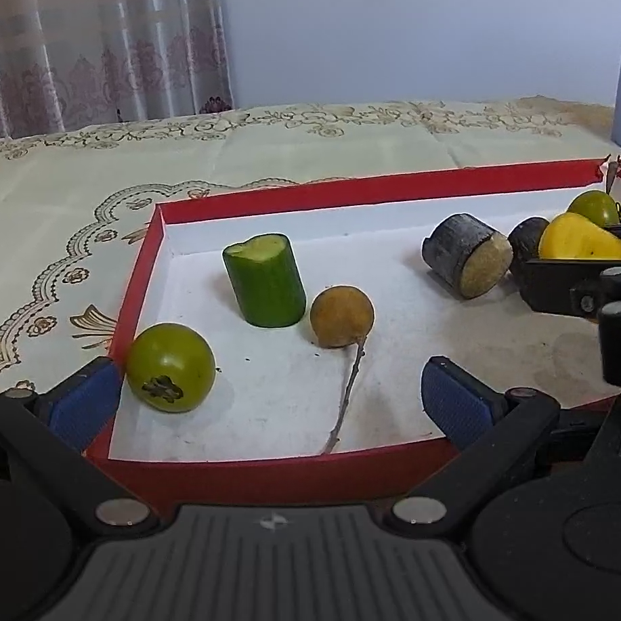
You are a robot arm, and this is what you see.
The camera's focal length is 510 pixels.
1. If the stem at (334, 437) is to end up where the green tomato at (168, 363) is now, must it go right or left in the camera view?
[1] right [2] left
2
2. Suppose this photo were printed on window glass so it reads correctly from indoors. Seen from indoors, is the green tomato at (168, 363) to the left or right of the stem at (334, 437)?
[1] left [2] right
1
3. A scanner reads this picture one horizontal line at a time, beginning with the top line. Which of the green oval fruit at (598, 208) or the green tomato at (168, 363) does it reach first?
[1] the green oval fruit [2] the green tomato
1
